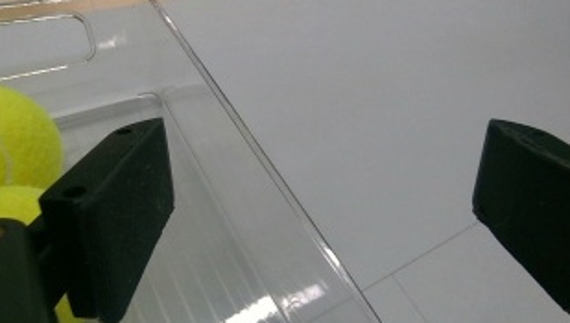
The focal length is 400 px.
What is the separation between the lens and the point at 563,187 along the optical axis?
74 millimetres

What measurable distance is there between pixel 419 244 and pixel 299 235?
0.372 feet

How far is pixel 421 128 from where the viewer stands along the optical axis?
302 millimetres

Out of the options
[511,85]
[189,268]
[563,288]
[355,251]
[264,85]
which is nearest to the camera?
[563,288]

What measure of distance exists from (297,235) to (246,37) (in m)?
0.236

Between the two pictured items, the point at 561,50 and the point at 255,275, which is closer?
the point at 255,275

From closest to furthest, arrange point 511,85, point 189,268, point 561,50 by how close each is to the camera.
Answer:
point 189,268, point 511,85, point 561,50

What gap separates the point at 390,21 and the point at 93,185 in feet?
1.247

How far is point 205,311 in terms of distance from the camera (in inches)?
7.50

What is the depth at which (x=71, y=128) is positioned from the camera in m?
0.252

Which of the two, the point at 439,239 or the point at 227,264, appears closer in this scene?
the point at 227,264

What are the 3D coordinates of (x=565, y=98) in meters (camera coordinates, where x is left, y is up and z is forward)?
(-0.258, 0.058, 0.359)

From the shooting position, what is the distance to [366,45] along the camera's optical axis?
14.32 inches

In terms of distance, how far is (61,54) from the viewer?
29.3cm

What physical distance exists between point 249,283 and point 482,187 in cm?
13.7

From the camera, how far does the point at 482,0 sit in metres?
0.458

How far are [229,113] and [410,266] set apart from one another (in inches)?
5.28

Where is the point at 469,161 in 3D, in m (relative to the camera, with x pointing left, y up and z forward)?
(-0.135, 0.000, 0.287)

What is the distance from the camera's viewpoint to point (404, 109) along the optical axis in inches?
12.30

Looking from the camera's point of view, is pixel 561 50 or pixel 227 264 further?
pixel 561 50

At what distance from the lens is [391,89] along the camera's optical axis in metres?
0.326

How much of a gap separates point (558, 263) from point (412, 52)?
0.322m

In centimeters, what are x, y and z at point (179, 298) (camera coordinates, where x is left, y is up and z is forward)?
(5.1, -6.6, 19.2)
